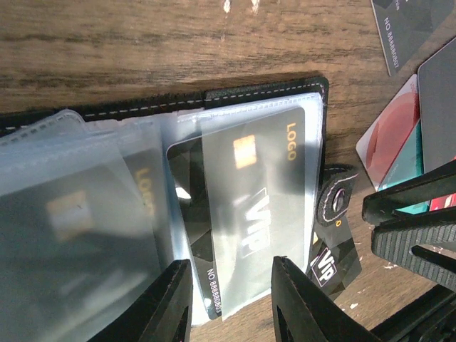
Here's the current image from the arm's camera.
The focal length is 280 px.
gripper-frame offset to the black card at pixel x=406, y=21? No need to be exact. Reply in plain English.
In the gripper's frame, the offset from the fingertips to the black card at pixel x=406, y=21 is 8 centimetres right, 8 centimetres up and 8 centimetres forward.
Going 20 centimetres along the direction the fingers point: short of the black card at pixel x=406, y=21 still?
Nope
